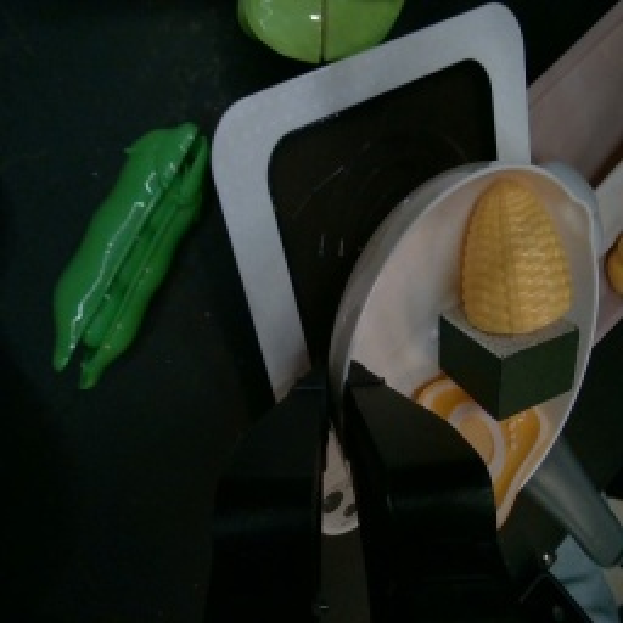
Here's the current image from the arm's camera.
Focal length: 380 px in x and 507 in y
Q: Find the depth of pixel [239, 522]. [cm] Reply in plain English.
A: The camera is separated from pixel [239, 522] by 7.0 centimeters.
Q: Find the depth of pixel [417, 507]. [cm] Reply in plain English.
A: The camera is separated from pixel [417, 507] by 7.1 centimeters.
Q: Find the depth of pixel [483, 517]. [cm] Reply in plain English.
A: The camera is separated from pixel [483, 517] by 7.1 centimeters.
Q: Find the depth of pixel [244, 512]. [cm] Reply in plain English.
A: The camera is separated from pixel [244, 512] by 7.1 centimeters.
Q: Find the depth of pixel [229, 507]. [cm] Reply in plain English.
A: The camera is separated from pixel [229, 507] by 7.1 centimeters.
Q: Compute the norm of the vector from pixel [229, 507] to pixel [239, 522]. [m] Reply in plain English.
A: A string stretched from pixel [229, 507] to pixel [239, 522] would measure 0.003 meters.
